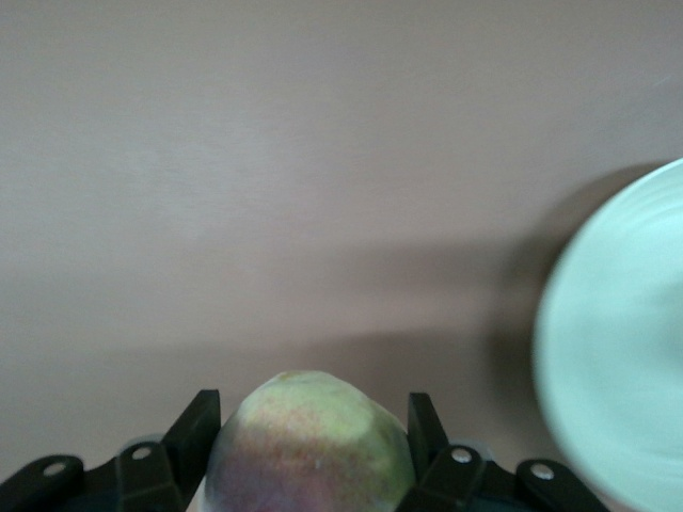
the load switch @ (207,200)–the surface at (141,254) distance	Load switch not visible.
